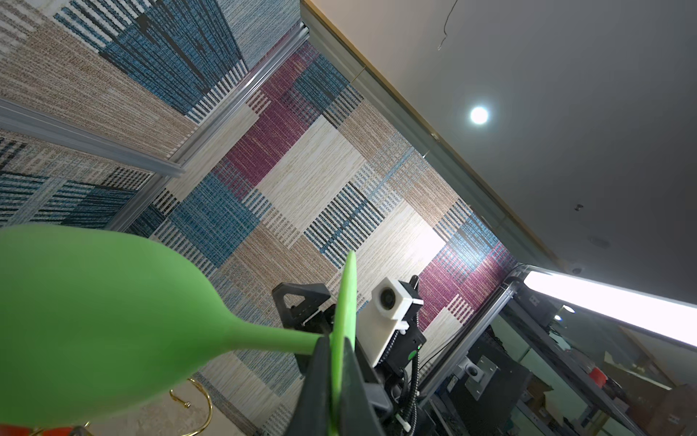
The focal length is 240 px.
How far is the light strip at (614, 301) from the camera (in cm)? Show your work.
Actual size ≈ 6.3 cm
Edge pixels: (609, 316), (619, 287)
Apparent size = √((619 - 609)² + (316 - 287)²) = 31 px
Distance from the camera = focal length · actual size / apparent size = 240 · 6.3 / 31 = 48.8 cm
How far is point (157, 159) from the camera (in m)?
0.612
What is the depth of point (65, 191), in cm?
54.1
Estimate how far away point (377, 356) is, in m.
0.281
